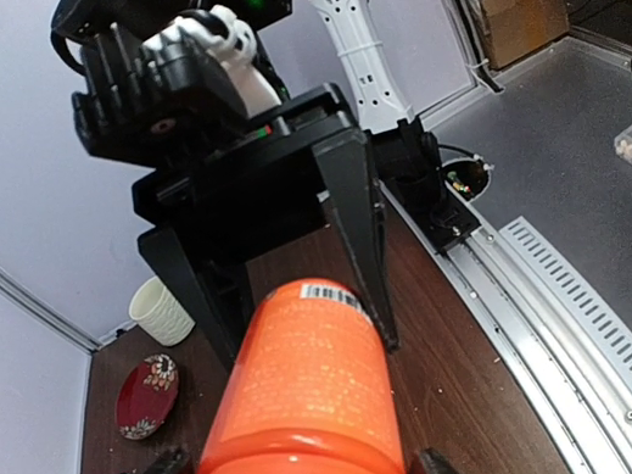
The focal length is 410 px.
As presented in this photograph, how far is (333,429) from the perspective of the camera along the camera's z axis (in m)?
0.08

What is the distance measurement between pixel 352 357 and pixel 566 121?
2.033 feet

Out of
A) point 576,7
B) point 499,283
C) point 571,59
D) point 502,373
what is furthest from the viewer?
point 576,7

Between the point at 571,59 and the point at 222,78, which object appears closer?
the point at 222,78

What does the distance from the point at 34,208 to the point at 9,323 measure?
0.25 m

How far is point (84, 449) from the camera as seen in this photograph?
0.61m

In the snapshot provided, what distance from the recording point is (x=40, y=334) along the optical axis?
729 mm

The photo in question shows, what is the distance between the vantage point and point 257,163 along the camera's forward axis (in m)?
0.15

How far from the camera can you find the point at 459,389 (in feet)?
1.28

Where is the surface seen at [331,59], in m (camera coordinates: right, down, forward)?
(0.028, -0.293, 0.634)

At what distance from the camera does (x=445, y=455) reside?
1.153ft

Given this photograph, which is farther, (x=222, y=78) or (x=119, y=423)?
(x=119, y=423)

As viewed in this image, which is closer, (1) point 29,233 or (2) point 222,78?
(2) point 222,78

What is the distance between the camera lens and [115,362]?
0.73 metres

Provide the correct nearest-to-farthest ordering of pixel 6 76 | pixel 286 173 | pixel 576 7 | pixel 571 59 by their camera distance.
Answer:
pixel 286 173 < pixel 6 76 < pixel 571 59 < pixel 576 7

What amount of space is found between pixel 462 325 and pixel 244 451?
412mm

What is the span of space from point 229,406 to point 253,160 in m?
0.09

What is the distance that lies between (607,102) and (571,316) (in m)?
0.39

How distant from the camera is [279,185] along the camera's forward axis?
0.547 ft

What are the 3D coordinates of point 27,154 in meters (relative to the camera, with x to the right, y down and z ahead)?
(-0.498, -0.151, 0.582)

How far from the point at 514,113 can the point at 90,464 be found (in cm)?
95.2

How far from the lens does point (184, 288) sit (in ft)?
0.50

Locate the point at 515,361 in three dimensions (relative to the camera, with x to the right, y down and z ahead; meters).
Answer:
(0.208, 0.126, 0.377)
